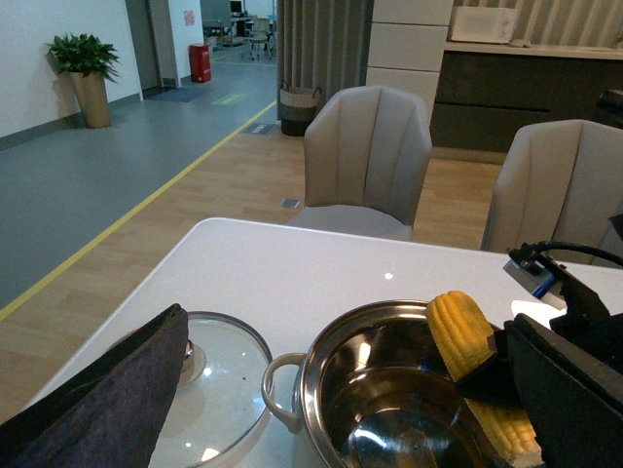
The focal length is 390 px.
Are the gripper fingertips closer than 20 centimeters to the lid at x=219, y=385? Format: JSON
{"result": false}
